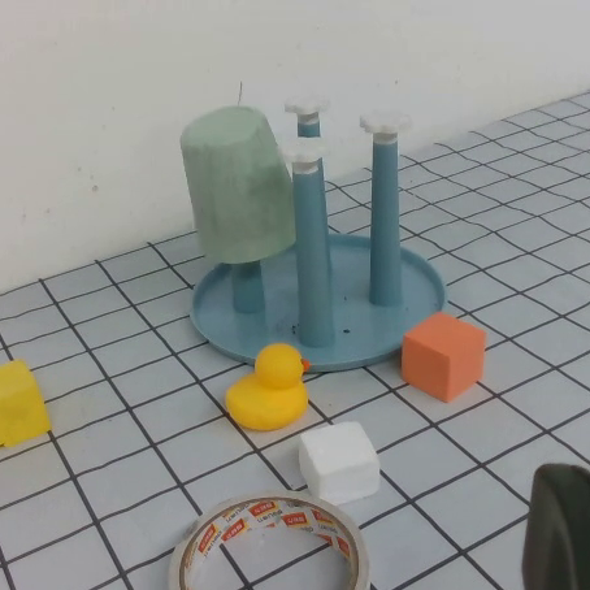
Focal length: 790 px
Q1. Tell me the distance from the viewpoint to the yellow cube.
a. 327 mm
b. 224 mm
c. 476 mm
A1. c.

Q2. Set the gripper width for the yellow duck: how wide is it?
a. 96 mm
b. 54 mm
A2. b.

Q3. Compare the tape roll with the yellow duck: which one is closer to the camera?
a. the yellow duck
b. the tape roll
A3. b.

